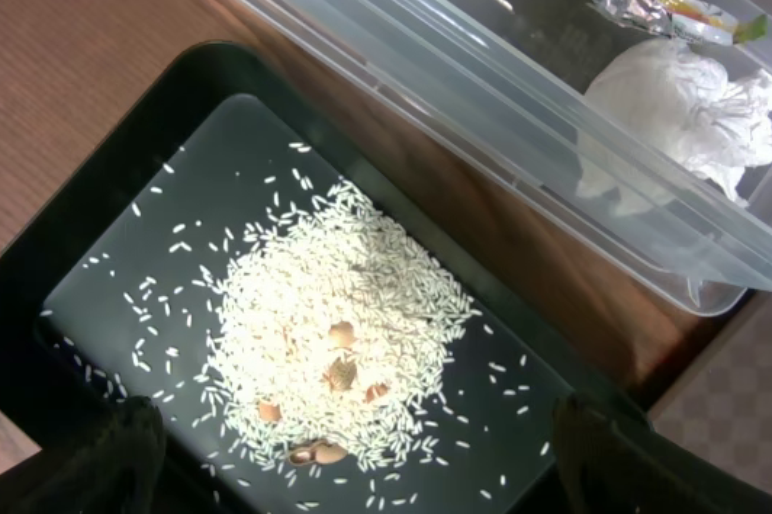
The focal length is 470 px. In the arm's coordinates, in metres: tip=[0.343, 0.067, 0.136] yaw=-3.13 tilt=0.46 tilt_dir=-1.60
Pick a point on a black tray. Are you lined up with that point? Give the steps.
Black tray: at (219, 90)
Going straight down, the gripper lands at: (345, 323)
Gap right in the picture ≈ -0.064 m
Gap up in the picture ≈ 0.115 m
Picture right, in the arm's axes = (cos(yaw), sin(yaw)) = (cos(-3.13), sin(-3.13)) = (-1.000, -0.012)
Picture up, in the arm's axes = (-sin(yaw), cos(yaw)) = (0.012, -1.000)
Move = gap right × picture right + gap up × picture up = -0.064 × (-1.000, -0.012) + 0.115 × (0.012, -1.000) = (0.065, -0.114) m
Target = tip + move = (0.343, 0.067) + (0.065, -0.114) = (0.408, -0.047) m
Length of the move = √(0.065² + (-0.114)²) = 0.131 m
Lined up (within 0.02 m)? 0.131 ≥ 0.02, so no
